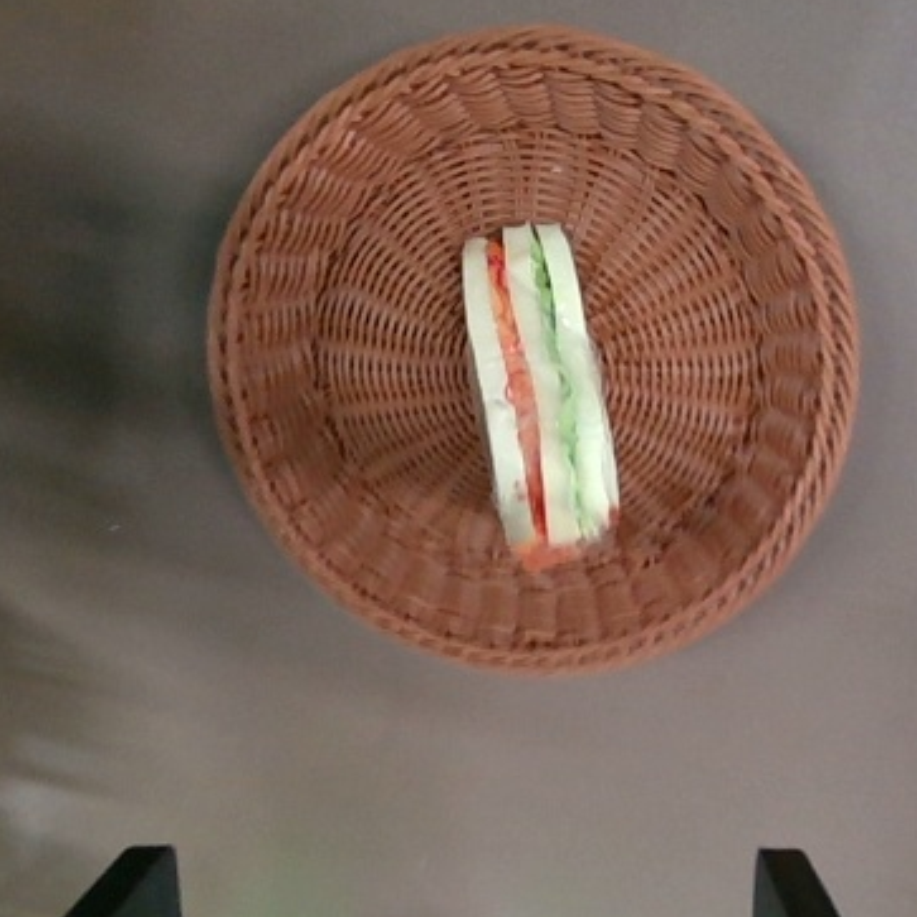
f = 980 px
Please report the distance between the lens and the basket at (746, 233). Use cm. Approximately 43.1 centimetres.
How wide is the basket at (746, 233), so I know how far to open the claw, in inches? Roughly 11.4 inches.
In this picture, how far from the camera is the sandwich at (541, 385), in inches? Looks like 16.0 inches.
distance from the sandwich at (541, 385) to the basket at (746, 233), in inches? ~4.6 inches
